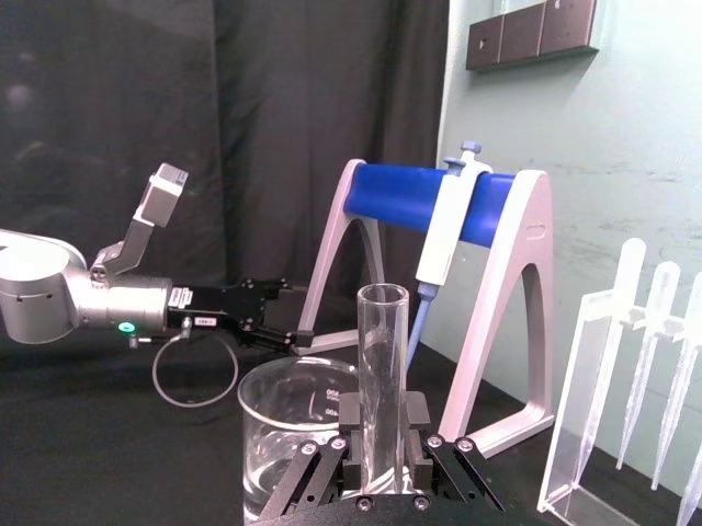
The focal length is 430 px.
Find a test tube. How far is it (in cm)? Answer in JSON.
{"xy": [378, 400], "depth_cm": 13.9}
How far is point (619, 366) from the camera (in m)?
0.70
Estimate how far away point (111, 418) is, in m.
0.44
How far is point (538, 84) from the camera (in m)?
0.78
